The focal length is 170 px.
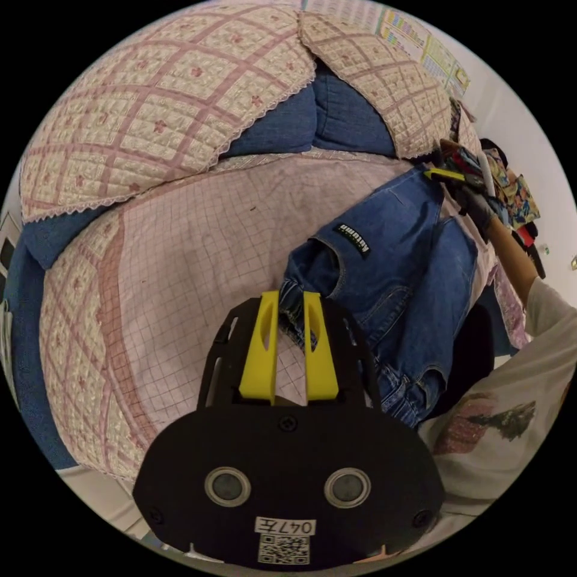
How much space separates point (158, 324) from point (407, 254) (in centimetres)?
48.4

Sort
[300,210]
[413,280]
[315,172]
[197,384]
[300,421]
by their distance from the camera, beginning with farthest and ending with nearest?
1. [315,172]
2. [300,210]
3. [413,280]
4. [197,384]
5. [300,421]

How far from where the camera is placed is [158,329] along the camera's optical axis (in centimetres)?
22.0

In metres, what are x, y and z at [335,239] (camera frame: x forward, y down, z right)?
(0.274, -0.092, 0.076)

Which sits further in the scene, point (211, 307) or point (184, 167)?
point (184, 167)

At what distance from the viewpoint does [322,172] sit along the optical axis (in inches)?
16.09

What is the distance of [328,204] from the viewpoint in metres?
0.361

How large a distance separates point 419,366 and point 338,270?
0.653 feet

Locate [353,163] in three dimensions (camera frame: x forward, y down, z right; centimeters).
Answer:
(46.9, -45.7, 22.0)

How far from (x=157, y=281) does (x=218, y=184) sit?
27.2 cm

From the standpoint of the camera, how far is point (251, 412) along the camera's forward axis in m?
0.050

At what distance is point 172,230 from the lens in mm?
283

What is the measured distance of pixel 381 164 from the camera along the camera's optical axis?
0.528 m

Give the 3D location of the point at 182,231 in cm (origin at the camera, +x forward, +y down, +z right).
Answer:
(28.5, -12.3, -21.9)

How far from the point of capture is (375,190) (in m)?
0.417

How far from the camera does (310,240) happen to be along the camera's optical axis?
0.898ft

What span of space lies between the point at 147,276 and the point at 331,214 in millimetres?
400

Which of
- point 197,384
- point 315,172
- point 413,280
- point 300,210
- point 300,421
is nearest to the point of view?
point 300,421

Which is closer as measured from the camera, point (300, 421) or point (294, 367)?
point (300, 421)

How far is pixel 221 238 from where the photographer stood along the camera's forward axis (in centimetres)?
28.8

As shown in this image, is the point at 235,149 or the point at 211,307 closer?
the point at 211,307

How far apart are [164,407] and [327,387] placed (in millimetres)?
278

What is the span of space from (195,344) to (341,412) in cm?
24.2
